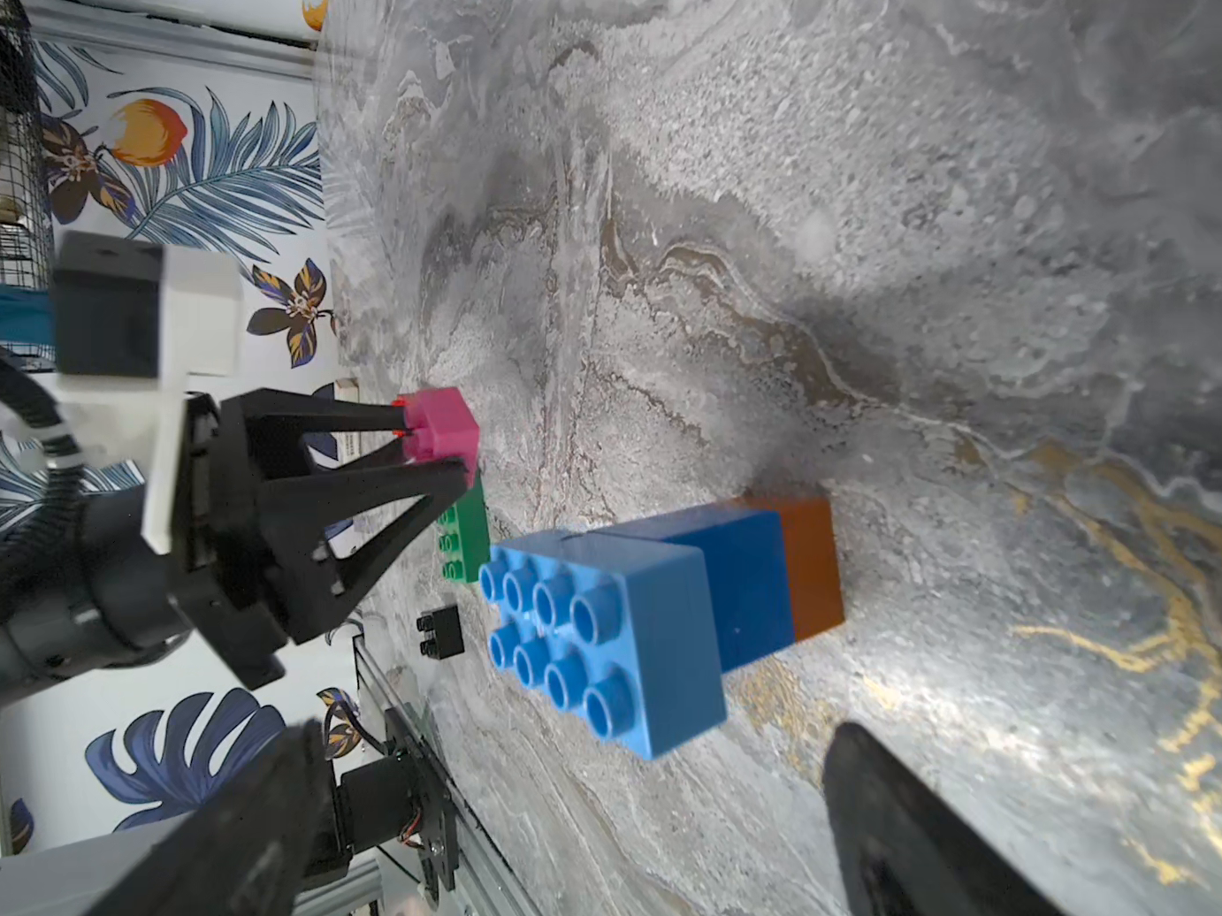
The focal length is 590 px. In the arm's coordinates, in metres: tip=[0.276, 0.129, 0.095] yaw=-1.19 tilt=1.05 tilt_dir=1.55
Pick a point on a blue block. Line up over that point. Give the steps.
Blue block: pixel (609, 639)
Going straight down, the gripper lands at: (673, 723)
Offset right in the picture ≈ -0.010 m
Offset up in the picture ≈ 0.013 m
Picture right, in the arm's axes = (cos(yaw), sin(yaw)) = (cos(-1.19), sin(-1.19)) = (0.372, -0.928)
Picture up, in the arm's axes = (-sin(yaw), cos(yaw)) = (0.928, 0.372)
Move = offset right · picture right + offset up · picture up = -0.010 · (0.372, -0.928) + 0.013 · (0.928, 0.372) = (0.008, 0.014) m
Goal = tip + move = (0.276, 0.129) + (0.008, 0.014) = (0.284, 0.143) m
Distance to move = √(0.008² + 0.014²) = 0.016 m
Lined up before the move (within 0.02 m)? 0.016 < 0.02, so yes
